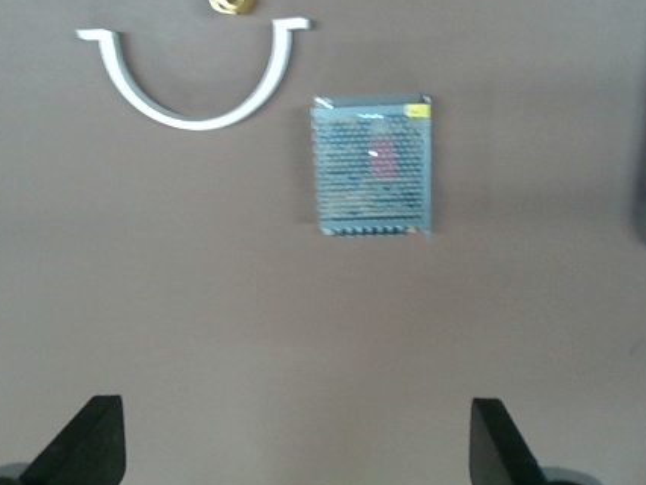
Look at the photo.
Pixel (307, 335) is how far from pixel (496, 58)?
[a] 0.483 m [b] 0.713 m [c] 0.221 m [d] 0.327 m
d

I'm wondering how far pixel (586, 258) is from pixel (252, 3).
[a] 0.147 m [b] 0.241 m [c] 0.647 m [d] 0.395 m
d

depth of pixel (478, 164)
[a] 0.364 m [b] 0.542 m
b

Looking at this photo, what's the depth of pixel (496, 58)?
[a] 0.255 m [b] 1.017 m [c] 0.127 m [d] 0.509 m
d

